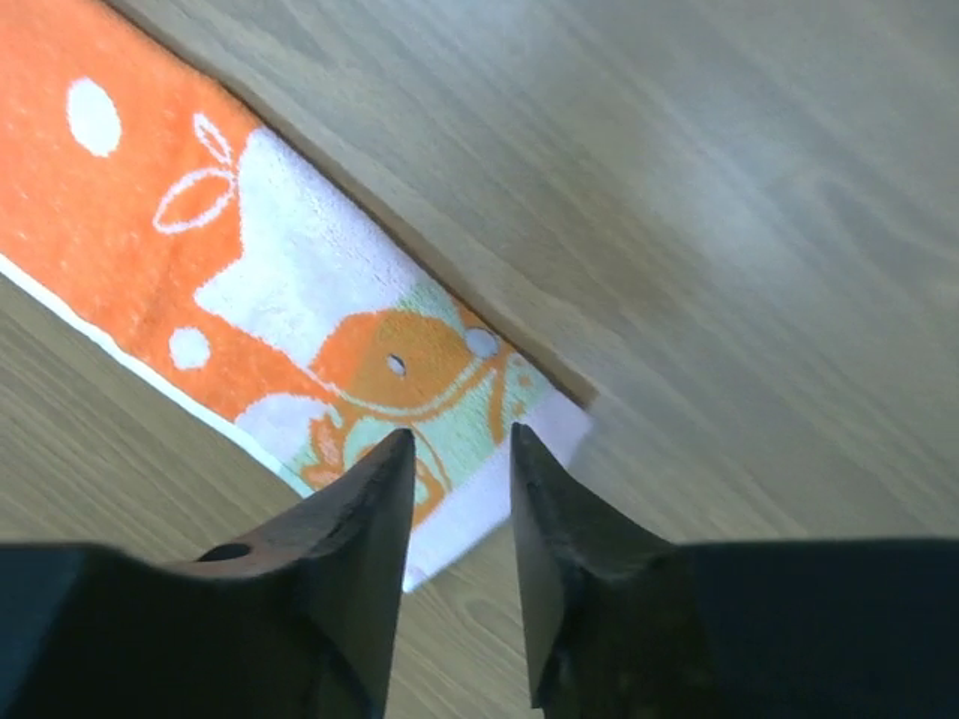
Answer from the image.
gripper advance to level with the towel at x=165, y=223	107 mm
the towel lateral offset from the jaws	left by 117 mm
